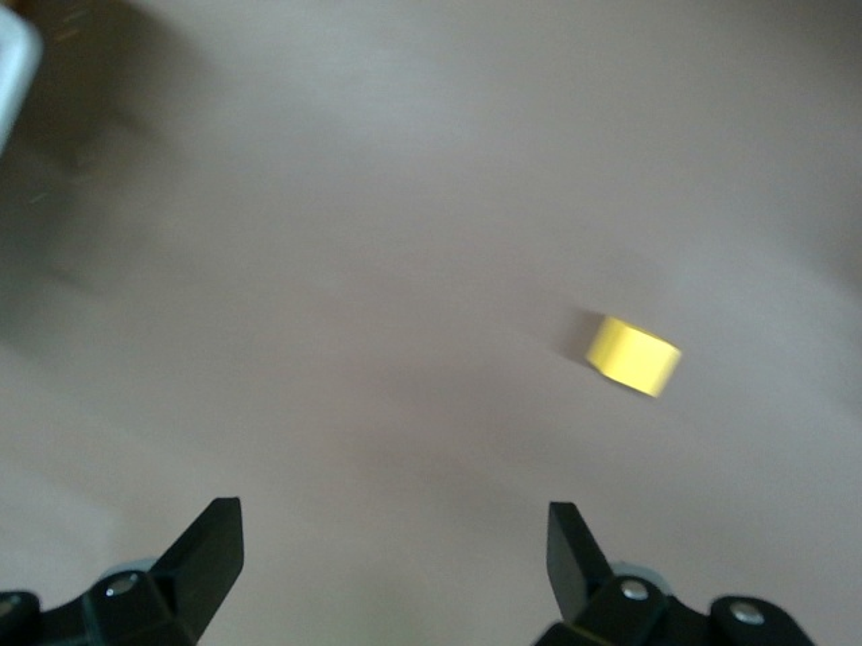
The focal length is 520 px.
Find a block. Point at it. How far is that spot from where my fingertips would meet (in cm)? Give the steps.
Where the fingertips would meet: pixel (400, 514), depth: about 16.4 cm
Block: pixel (633, 355), depth: about 46.2 cm
Ahead = object depth - fingertip depth = 46.2 - 16.4 = 29.8 cm
Right of the fingertips: about 18.8 cm
Down from the fingertips: about -3.2 cm
Total distance = sqrt(ahead^2 + right^2 + down^2) = sqrt(29.8^2 + 18.8^2 + (-3.2)^2) = 35.4 cm
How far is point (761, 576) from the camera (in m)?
0.558
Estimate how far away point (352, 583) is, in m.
0.574
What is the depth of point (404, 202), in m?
0.487
